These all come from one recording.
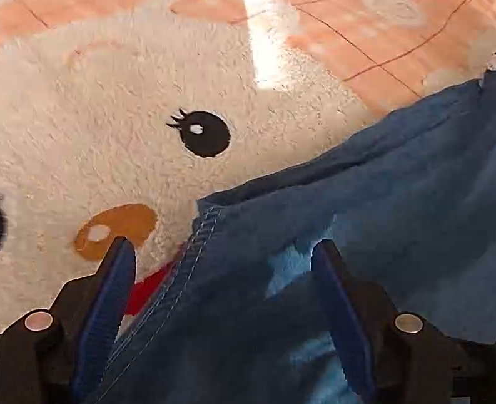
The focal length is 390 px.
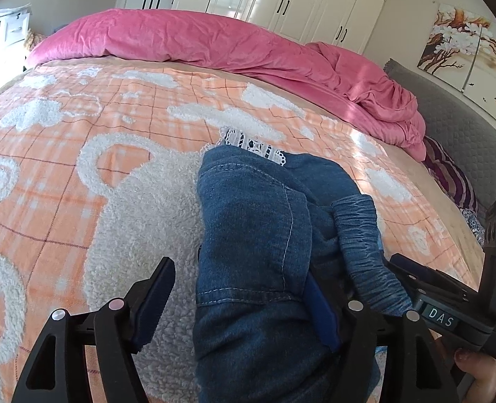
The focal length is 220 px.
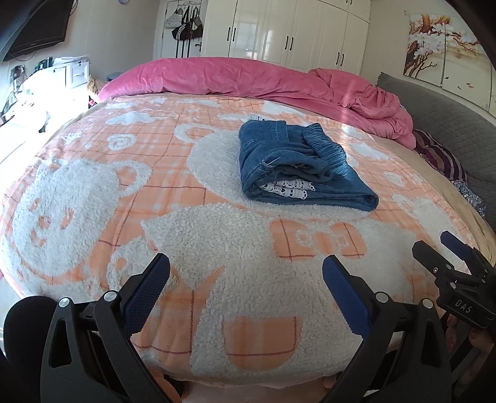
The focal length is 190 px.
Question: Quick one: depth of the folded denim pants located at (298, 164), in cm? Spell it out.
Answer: eighteen centimetres

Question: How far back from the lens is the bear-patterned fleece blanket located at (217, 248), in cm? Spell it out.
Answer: fifteen centimetres

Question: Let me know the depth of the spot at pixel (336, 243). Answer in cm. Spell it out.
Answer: seventeen centimetres

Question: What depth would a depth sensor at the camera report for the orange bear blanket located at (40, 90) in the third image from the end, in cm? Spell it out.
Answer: eighteen centimetres

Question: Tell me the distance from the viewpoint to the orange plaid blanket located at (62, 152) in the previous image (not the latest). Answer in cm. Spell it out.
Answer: fifteen centimetres

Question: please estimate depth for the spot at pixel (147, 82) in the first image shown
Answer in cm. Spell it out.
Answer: twenty centimetres

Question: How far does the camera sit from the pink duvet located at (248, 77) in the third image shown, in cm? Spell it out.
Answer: seventy-three centimetres

